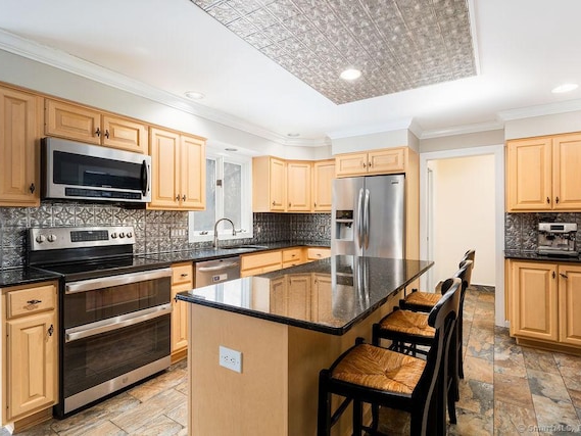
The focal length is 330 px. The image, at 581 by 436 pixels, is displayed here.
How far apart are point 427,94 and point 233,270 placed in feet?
8.60

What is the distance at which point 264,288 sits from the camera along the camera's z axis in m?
1.72

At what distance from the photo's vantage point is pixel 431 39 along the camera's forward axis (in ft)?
6.86

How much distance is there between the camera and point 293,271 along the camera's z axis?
2.21m

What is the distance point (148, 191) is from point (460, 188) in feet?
17.8

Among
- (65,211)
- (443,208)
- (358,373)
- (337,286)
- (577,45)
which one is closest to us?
(358,373)

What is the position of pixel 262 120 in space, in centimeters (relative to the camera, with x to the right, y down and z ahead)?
(-34, -119, 403)

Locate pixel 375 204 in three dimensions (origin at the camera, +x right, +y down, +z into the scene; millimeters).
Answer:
(1063, -165, 4077)

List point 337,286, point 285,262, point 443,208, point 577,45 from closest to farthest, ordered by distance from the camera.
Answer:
point 337,286 < point 577,45 < point 285,262 < point 443,208

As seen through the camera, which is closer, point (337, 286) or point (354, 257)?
point (337, 286)

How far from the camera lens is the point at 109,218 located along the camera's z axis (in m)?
2.98

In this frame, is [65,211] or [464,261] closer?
[464,261]

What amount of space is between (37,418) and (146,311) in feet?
2.86

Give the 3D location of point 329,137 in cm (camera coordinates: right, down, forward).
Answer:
(55, -114, 463)

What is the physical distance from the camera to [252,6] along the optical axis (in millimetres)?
1791

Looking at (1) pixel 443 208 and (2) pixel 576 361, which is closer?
(2) pixel 576 361

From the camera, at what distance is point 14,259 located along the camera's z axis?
2433 mm

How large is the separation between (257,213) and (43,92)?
2.91 meters

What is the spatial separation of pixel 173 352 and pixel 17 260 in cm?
138

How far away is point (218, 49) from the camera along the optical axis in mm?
2310

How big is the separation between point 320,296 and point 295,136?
363 cm

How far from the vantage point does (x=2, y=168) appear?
2182mm

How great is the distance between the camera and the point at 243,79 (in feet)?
9.19
